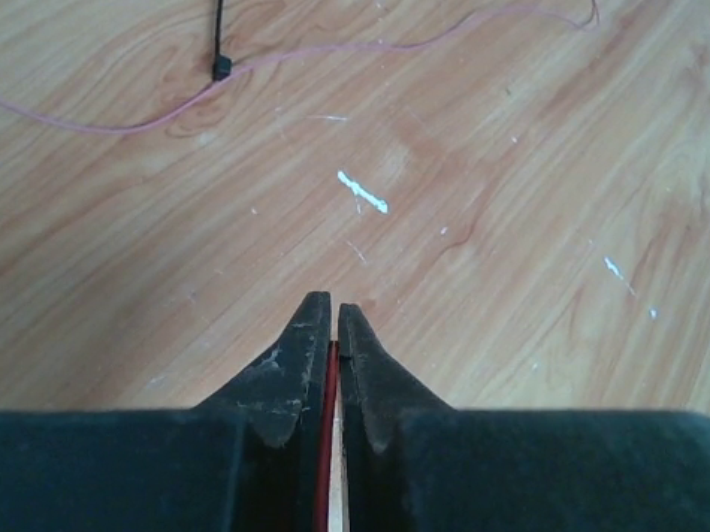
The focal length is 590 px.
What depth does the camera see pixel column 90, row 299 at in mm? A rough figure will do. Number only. 184
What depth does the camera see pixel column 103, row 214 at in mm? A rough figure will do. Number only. 192
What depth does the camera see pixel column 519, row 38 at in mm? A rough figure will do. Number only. 308
